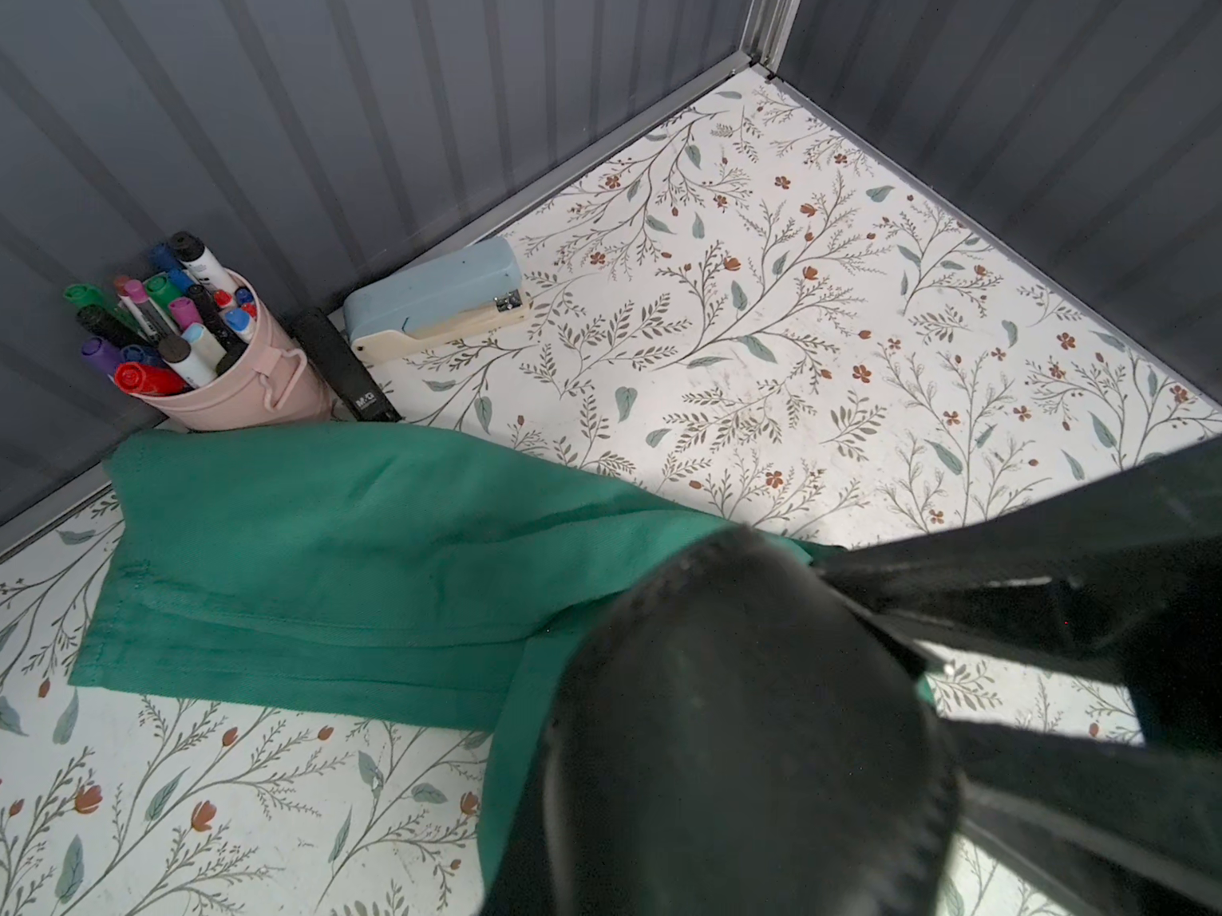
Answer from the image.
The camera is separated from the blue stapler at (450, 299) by 16.8 in.
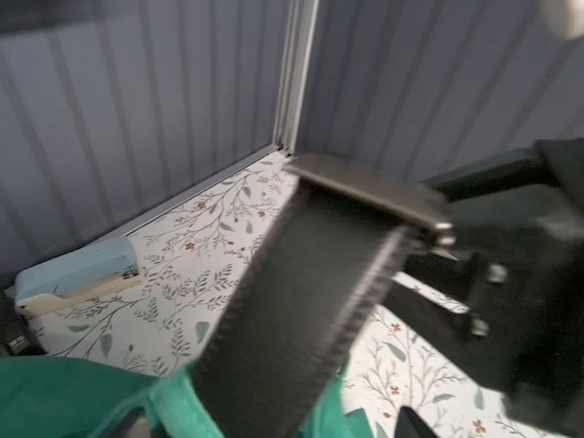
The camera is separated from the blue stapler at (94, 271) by 16.4 in.
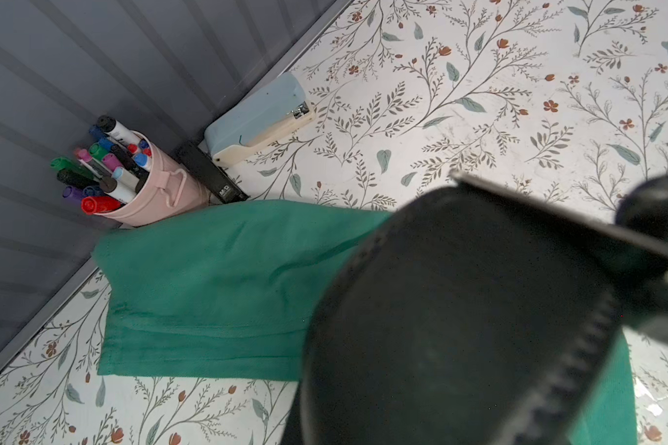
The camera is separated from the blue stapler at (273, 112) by 16.5 in.
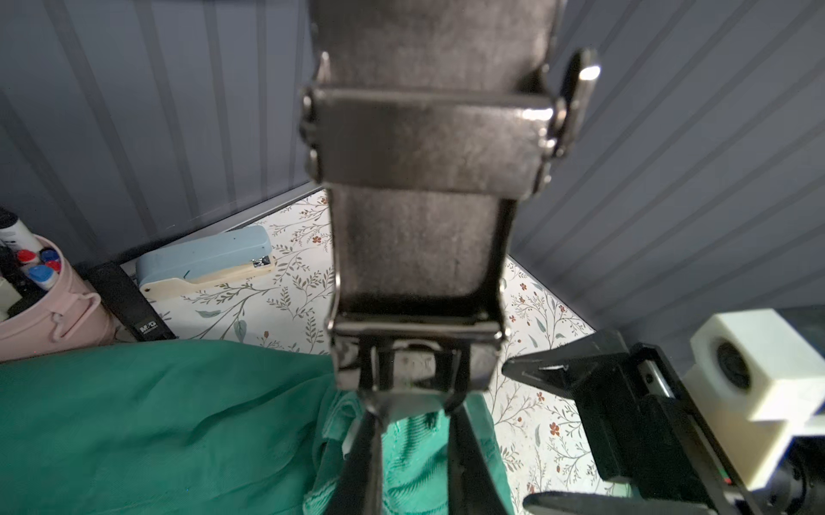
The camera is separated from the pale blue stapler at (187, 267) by 13.9 in.
